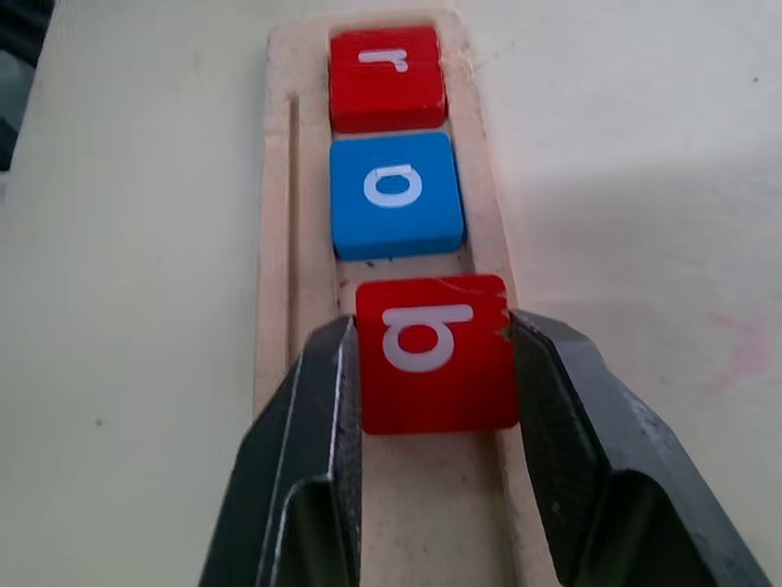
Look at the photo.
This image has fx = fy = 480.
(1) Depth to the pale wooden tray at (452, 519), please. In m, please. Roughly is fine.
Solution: 0.09 meters
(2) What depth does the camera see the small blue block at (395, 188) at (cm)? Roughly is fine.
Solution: 12 centimeters
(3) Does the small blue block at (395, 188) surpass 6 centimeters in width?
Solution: no
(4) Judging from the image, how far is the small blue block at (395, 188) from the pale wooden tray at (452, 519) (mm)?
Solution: 75 millimeters
